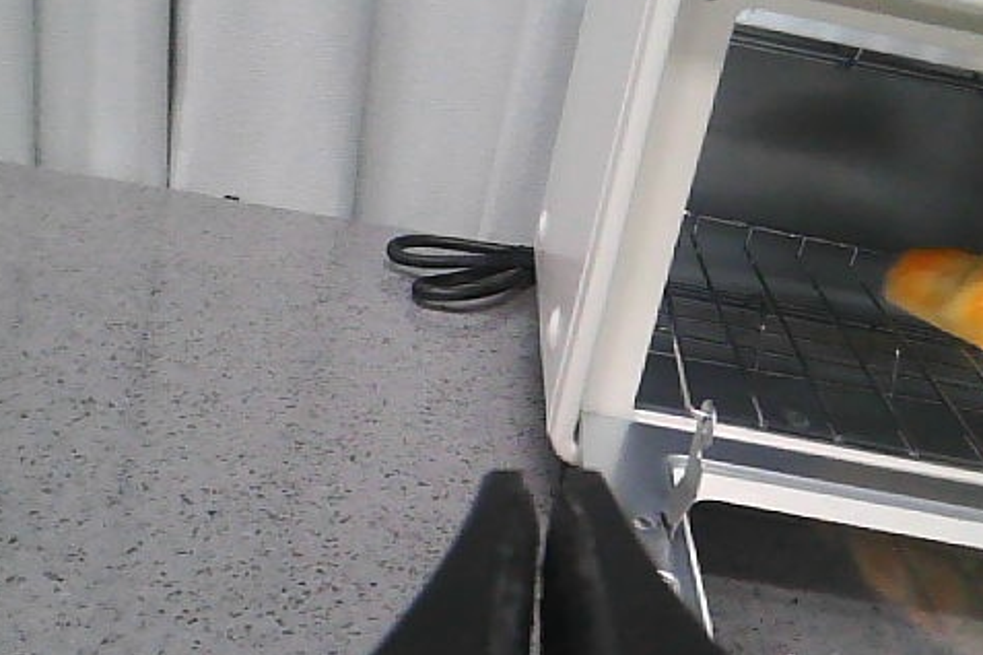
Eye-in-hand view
Looking at the gripper, is the oven at (796, 112) off to its left or its right? -> Right
Along the approach direction, how far must the gripper still advance to reach the oven at (796, 112)? A rough figure will do. -> ~16in
